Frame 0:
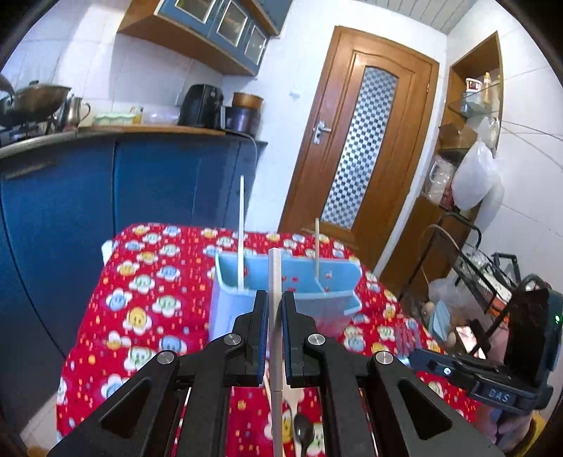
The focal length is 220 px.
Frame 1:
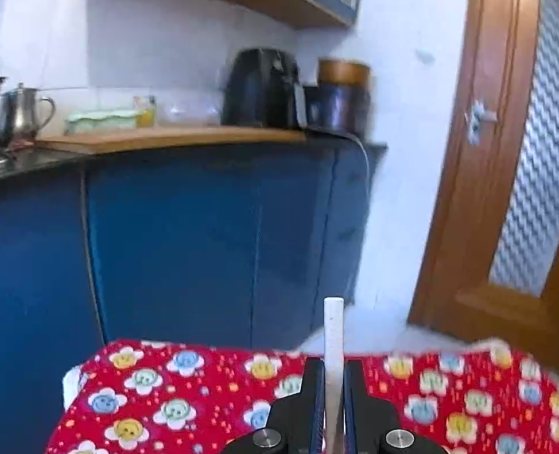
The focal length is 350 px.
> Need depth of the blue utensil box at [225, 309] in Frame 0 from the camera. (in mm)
192
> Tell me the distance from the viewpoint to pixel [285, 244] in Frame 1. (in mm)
1063
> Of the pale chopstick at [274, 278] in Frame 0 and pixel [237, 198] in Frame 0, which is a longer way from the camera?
pixel [237, 198] in Frame 0
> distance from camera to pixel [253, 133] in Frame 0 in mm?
1400
